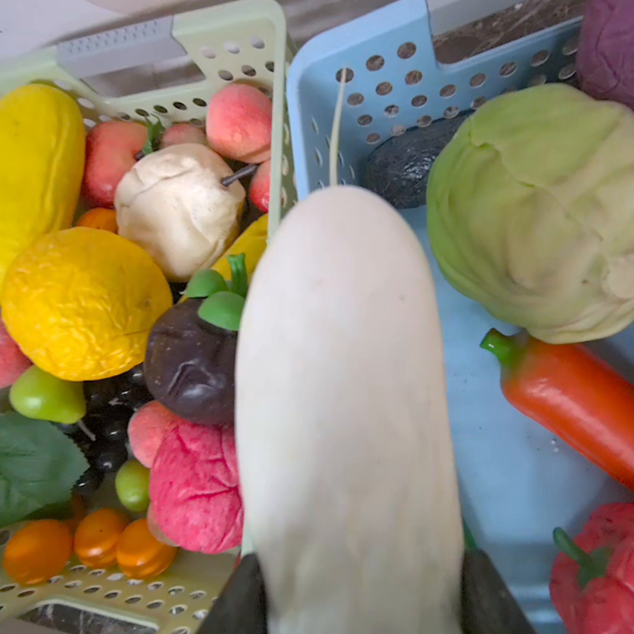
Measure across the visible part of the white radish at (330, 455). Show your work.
Real size ~ 3.9 cm
Edge pixels: (239, 461), (452, 448)
Size in pixels = sqrt((452 - 239)**2 + (461 - 448)**2) = 213 px
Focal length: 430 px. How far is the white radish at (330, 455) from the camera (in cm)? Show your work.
Depth = focal length * real size / size in pixels = 430 * 3.9 / 213 = 7.9 cm
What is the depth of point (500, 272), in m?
0.154
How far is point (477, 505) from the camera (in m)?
0.224
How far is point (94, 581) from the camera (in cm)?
25.2
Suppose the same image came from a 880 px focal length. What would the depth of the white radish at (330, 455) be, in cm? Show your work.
Depth = focal length * real size / size in pixels = 880 * 3.9 / 213 = 16.1 cm
